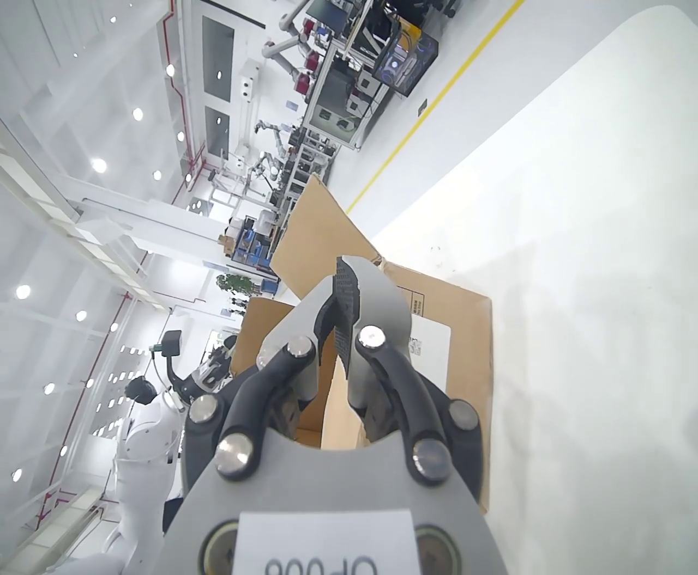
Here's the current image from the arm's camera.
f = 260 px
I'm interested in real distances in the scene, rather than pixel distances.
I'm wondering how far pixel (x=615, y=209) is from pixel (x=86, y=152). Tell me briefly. Pixel (x=86, y=152) and pixel (x=615, y=209) sit about 630.2 centimetres from each other.
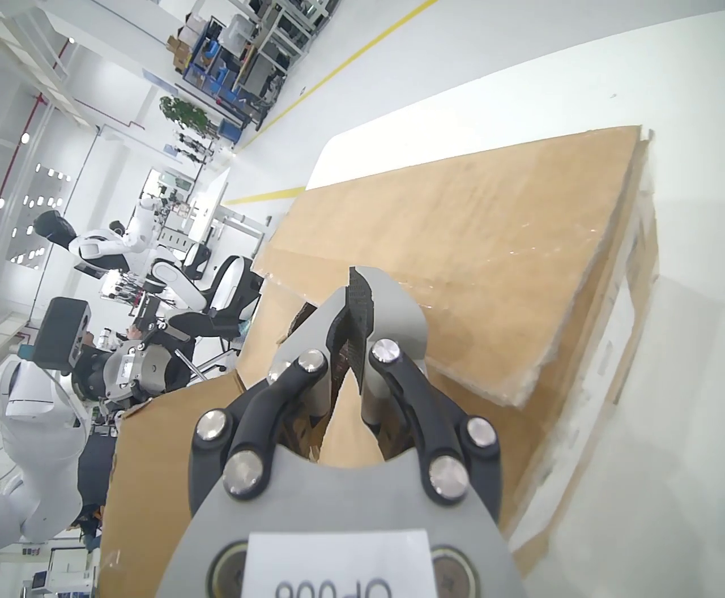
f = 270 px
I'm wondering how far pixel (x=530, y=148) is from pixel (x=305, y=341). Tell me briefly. Pixel (x=305, y=341) and pixel (x=530, y=148) sit about 12.8 centimetres from each other.
